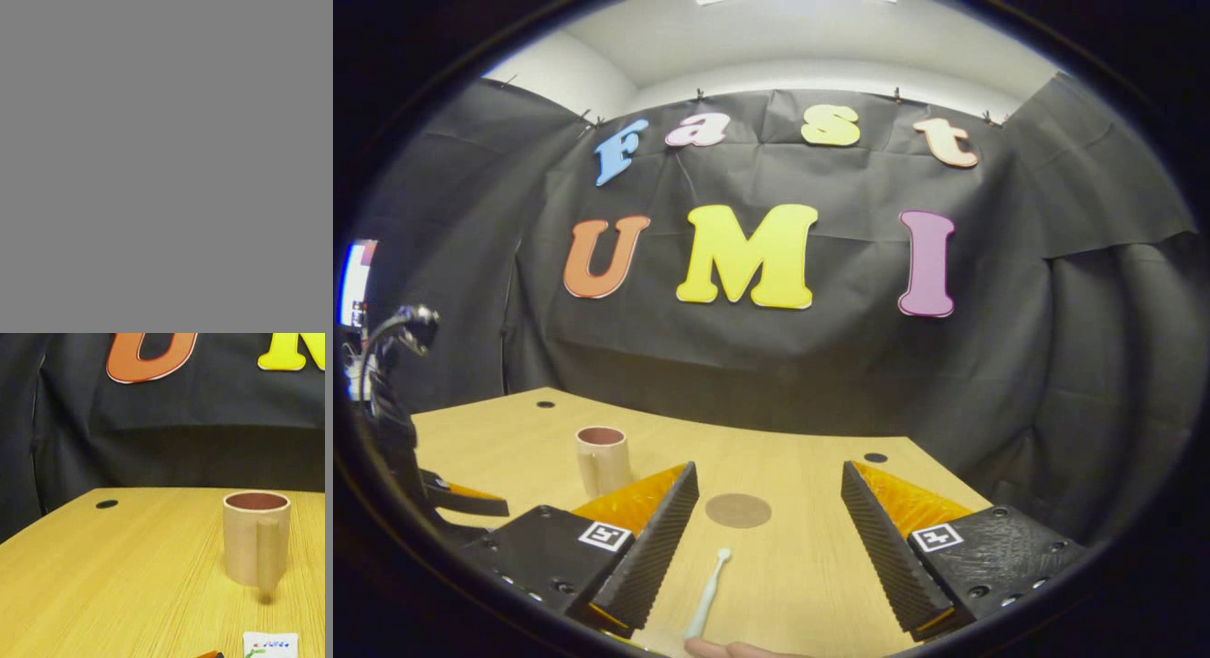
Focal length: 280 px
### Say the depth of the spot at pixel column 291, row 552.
0.342 metres

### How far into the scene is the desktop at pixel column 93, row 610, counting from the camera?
0.289 metres

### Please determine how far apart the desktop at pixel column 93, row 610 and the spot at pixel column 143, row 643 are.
0.085 metres

